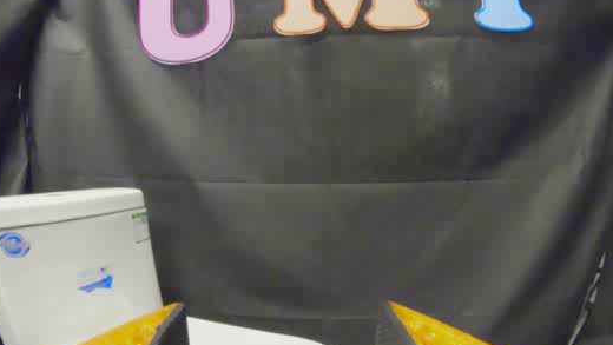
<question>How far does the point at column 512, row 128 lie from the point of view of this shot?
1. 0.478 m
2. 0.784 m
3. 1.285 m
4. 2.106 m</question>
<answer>2</answer>
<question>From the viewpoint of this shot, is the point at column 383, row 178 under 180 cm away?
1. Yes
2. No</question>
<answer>1</answer>
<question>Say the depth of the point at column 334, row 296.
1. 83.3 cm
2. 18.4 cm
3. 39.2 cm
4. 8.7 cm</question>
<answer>1</answer>
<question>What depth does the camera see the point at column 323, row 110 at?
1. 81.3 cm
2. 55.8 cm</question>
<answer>1</answer>
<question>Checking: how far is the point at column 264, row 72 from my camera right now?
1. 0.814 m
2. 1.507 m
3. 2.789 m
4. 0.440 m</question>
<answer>1</answer>
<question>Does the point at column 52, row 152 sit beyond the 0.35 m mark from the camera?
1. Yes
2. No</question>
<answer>1</answer>
